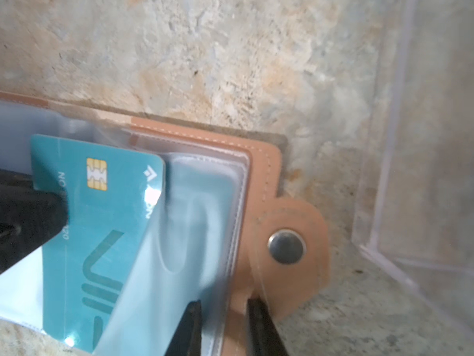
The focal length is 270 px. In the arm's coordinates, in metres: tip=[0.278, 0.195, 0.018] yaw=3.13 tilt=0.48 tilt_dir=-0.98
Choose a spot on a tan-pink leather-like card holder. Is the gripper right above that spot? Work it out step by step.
Tan-pink leather-like card holder: pixel (285, 285)
Going straight down, the gripper lands at: (232, 301)
Error right in the image ≈ 0.020 m
Error up in the image ≈ 0.009 m
Image right, in the arm's axes = (cos(yaw), sin(yaw)) = (cos(3.13), sin(3.13)) = (-1.000, 0.012)
Image up, in the arm's axes = (-sin(yaw), cos(yaw)) = (-0.012, -1.000)
Move = error right × image right + error up × image up = 0.020 × (-1.000, 0.012) + 0.009 × (-0.012, -1.000) = (-0.020, -0.009) m
New position = tip + move = (0.278, 0.195) + (-0.020, -0.009) = (0.258, 0.186) m
Distance to move = √((-0.020)² + (-0.009)²) = 0.022 m
Lined up (within 0.02 m)? 0.022 ≥ 0.02, so no
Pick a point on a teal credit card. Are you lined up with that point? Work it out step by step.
Teal credit card: pixel (109, 179)
Going straight down, the gripper lands at: (232, 301)
Error right in the image ≈ -0.048 m
Error up in the image ≈ 0.042 m
Image right, in the arm's axes = (cos(yaw), sin(yaw)) = (cos(3.13), sin(3.13)) = (-1.000, 0.012)
Image up, in the arm's axes = (-sin(yaw), cos(yaw)) = (-0.012, -1.000)
Move = error right × image right + error up × image up = -0.048 × (-1.000, 0.012) + 0.042 × (-0.012, -1.000) = (0.047, -0.043) m
New position = tip + move = (0.278, 0.195) + (0.047, -0.043) = (0.325, 0.152) m
Distance to move = √(0.047² + (-0.043)²) = 0.064 m
Lined up (within 0.02 m)? 0.064 ≥ 0.02, so no
